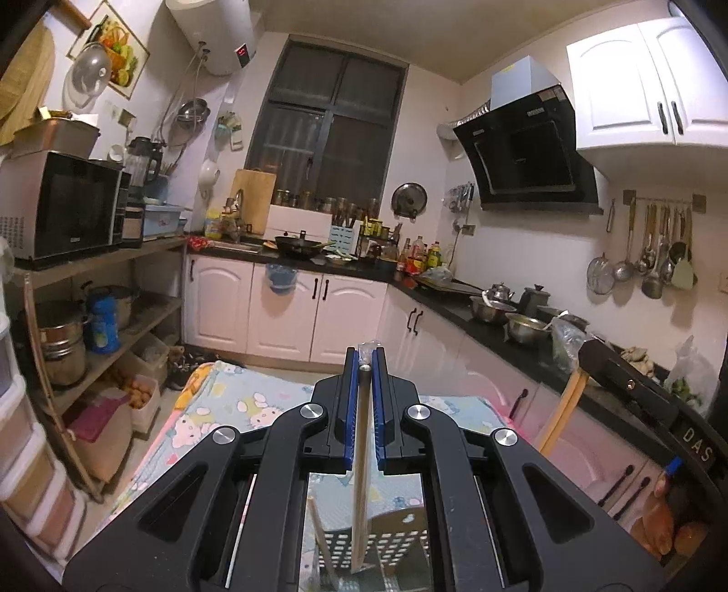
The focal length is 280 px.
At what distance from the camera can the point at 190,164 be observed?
147.6cm

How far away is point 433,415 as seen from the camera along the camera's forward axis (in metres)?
0.074

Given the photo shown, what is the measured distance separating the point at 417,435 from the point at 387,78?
2799mm

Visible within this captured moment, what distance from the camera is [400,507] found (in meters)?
0.343

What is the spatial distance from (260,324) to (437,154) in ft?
6.441

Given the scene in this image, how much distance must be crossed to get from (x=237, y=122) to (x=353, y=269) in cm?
143.2

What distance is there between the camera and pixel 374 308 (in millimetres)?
1755

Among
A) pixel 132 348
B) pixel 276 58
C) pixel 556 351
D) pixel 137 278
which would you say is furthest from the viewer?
pixel 276 58

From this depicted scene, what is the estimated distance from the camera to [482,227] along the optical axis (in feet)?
5.781

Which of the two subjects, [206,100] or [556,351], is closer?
[556,351]

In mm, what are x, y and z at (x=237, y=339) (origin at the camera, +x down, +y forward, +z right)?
(306, 1590, -775)

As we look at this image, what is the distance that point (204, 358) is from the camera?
1504 millimetres

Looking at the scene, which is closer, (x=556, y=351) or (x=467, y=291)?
(x=556, y=351)

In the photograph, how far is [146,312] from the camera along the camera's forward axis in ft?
3.576

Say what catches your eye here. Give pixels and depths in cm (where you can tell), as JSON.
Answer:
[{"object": "single pale chopstick", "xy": [361, 478]}, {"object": "cartoon-print cloth", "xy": [237, 401], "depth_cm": 52.1}, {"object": "dark perforated basket", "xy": [391, 547]}]

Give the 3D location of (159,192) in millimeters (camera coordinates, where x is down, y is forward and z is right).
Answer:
(-539, 1178, -1127)

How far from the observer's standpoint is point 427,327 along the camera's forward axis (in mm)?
1254

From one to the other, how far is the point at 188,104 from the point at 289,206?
44.41 inches
